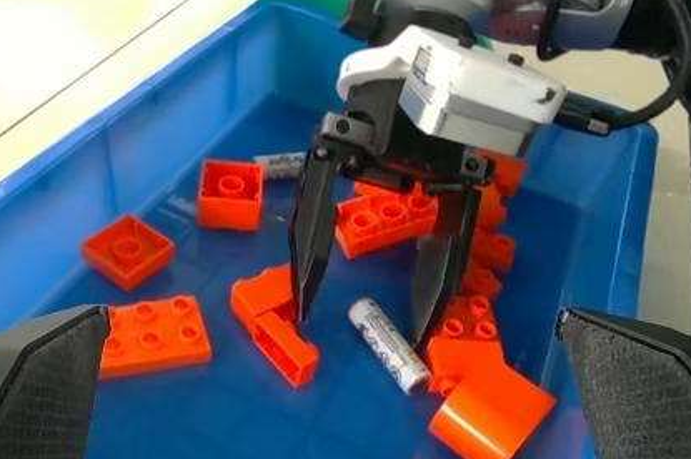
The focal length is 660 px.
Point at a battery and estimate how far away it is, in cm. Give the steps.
Position in the image: (368, 318)
Opposite edges: (356, 301), (420, 386)
Size in pixels = sqrt((420 - 356)^2 + (386 - 301)^2) = 106 px
True size: about 4.6 cm
Depth = focal length * true size / size in pixels = 660 * 4.6 / 106 = 28.6 cm
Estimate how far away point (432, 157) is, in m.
0.265
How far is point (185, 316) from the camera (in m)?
0.270
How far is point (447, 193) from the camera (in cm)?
28.6
